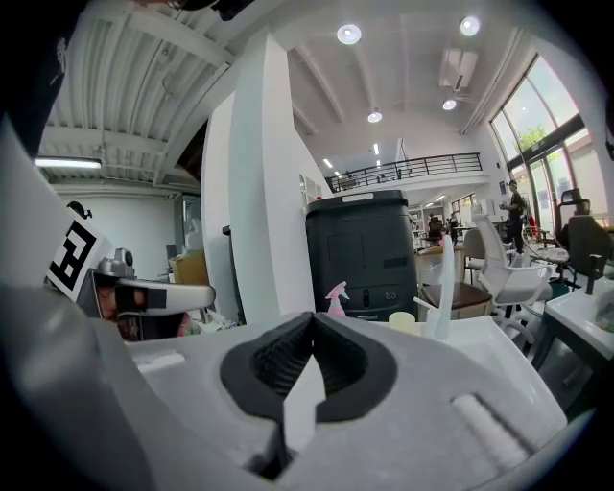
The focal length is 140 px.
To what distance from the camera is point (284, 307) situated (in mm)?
472

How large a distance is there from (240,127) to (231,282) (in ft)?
4.049

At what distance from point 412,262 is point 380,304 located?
0.824 feet

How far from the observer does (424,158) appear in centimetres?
406.8

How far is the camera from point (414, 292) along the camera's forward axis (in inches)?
23.77

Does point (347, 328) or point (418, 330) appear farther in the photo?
point (418, 330)

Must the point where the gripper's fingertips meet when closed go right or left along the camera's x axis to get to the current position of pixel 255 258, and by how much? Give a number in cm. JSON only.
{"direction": "left", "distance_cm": 17.9}

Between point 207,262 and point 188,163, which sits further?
point 188,163

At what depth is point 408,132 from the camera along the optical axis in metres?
4.199

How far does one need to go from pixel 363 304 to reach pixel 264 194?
0.631 metres

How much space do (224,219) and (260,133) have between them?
1.072m

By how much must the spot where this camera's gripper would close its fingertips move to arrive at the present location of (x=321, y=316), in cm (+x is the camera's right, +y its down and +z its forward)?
(1.5, 0.0, -1.1)

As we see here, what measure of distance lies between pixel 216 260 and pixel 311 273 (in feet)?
3.093

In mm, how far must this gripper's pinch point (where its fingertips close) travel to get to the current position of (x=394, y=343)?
70

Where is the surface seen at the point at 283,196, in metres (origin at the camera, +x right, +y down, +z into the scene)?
(-0.100, -0.176, 0.528)

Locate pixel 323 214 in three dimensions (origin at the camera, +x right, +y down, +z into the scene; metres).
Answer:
(0.066, -0.134, 0.675)

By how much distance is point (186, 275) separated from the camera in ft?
3.353

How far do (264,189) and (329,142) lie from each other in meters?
6.269

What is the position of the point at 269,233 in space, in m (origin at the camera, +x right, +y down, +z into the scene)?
(-0.128, -0.029, 0.443)

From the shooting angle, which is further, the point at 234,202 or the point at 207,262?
the point at 207,262

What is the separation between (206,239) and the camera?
1.108 m

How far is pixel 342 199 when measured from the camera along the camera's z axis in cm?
59.3

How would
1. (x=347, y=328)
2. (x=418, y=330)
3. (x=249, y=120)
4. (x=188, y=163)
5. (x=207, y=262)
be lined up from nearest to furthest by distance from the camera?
(x=347, y=328) → (x=418, y=330) → (x=249, y=120) → (x=207, y=262) → (x=188, y=163)

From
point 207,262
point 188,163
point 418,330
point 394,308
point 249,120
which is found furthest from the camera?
point 188,163

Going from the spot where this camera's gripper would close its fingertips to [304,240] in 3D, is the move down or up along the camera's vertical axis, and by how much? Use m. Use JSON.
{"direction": "up", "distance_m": 0.064}

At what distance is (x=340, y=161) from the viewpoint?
19.178ft

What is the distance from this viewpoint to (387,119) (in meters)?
4.017
